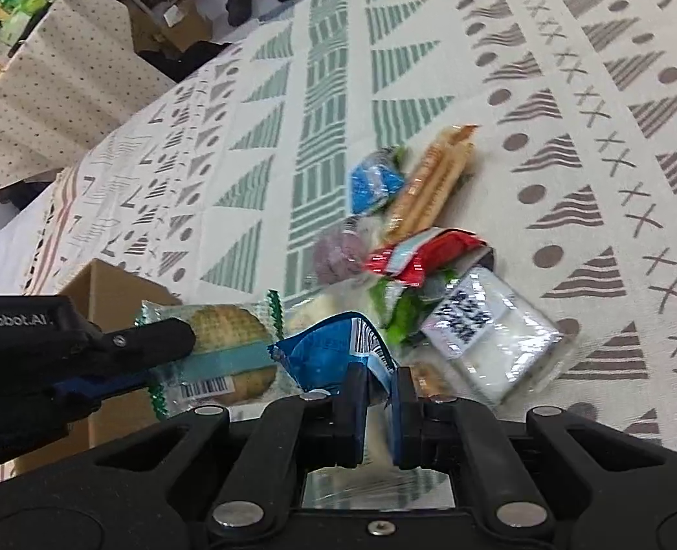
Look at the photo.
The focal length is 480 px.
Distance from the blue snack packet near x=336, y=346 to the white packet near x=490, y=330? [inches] 4.1 in
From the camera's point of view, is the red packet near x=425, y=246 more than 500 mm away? No
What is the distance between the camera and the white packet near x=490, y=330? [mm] 226 mm
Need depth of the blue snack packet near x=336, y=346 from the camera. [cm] 15.3 cm
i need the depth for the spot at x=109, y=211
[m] 0.645 m
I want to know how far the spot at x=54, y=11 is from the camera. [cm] 78.2 cm
